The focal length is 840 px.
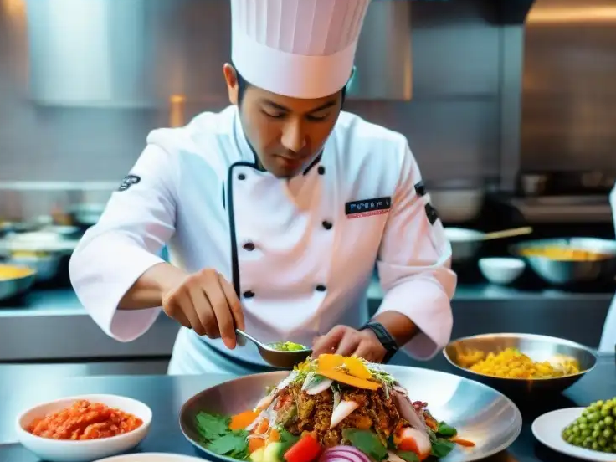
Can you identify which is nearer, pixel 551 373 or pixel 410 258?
pixel 551 373

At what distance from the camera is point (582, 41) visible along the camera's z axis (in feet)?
15.8

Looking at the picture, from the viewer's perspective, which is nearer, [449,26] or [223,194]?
[223,194]

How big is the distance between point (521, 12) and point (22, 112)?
2793 mm

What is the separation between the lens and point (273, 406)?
1612 millimetres

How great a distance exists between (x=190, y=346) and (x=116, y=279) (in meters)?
0.52

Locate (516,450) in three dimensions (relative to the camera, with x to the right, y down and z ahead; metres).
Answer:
(0.39, 0.41, 1.61)

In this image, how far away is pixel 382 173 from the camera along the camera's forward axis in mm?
2465

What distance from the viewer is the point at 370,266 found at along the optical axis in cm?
250

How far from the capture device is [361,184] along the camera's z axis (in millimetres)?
2451

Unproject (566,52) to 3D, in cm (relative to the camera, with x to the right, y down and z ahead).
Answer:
(145, -100, 482)

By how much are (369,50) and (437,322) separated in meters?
2.72

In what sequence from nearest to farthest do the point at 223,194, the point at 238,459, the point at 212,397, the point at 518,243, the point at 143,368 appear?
1. the point at 238,459
2. the point at 212,397
3. the point at 223,194
4. the point at 143,368
5. the point at 518,243

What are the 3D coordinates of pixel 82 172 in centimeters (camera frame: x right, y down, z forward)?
(-127, -33, 472)

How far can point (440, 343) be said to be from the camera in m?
2.28

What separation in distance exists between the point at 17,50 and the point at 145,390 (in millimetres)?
3221

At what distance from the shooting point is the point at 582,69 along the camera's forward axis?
4856 millimetres

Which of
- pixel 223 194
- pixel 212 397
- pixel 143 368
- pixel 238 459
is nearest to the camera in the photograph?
pixel 238 459

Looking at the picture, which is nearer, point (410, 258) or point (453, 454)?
point (453, 454)

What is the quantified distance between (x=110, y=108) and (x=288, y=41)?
2929mm

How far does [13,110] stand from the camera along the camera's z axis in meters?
4.66

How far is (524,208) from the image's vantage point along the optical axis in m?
4.44

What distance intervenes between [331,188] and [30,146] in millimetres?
2807
